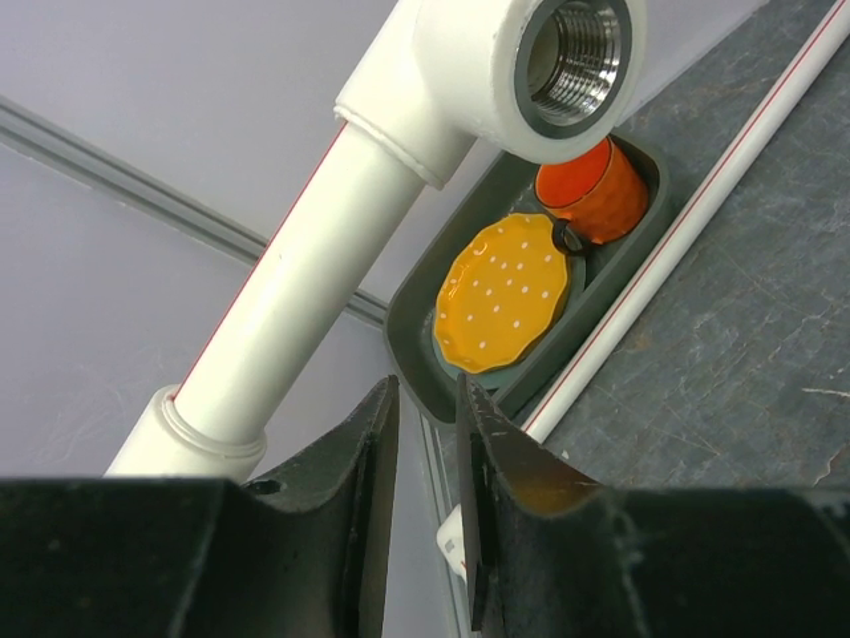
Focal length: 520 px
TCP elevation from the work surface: 33.7cm
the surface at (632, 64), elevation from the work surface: 36.5cm
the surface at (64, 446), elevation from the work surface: 35.5cm
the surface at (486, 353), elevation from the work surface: 3.0cm
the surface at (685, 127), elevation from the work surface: 0.0cm
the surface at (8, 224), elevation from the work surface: 45.4cm
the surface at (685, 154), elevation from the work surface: 0.0cm
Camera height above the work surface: 43.3cm
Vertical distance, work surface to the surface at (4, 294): 43.2cm
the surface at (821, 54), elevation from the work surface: 1.9cm
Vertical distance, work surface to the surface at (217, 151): 32.3cm
